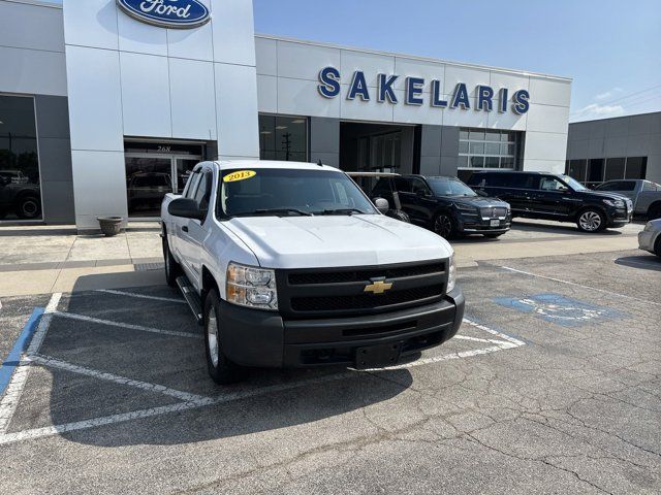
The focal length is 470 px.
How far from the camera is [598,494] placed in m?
2.65

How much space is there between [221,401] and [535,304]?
16.1ft

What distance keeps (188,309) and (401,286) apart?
144 inches

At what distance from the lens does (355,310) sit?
11.3 ft

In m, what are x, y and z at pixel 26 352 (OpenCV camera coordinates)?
(-3.05, 1.05, 4.70)

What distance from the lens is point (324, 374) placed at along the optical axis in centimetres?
421

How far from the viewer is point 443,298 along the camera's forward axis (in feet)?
13.0

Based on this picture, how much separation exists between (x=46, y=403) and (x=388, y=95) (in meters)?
17.6

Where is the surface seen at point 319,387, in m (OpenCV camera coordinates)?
(-0.09, 1.19, 3.97)

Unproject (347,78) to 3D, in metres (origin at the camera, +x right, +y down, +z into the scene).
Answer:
(0.67, -6.61, 18.34)

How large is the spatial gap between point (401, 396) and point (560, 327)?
2.94 meters

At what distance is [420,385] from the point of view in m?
4.05

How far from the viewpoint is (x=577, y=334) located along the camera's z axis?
5.48 m

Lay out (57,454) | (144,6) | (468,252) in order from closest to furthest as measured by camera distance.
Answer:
(57,454)
(468,252)
(144,6)

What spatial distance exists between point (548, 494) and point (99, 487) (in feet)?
8.36

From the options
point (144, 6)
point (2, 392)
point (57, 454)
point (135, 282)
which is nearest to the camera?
point (57, 454)

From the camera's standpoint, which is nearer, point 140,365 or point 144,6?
point 140,365

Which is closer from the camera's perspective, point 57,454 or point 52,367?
point 57,454

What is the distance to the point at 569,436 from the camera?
327 centimetres

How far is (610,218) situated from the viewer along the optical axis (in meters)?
15.0

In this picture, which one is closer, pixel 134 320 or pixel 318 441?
pixel 318 441

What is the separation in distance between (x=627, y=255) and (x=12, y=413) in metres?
12.4

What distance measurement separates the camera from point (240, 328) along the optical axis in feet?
10.8
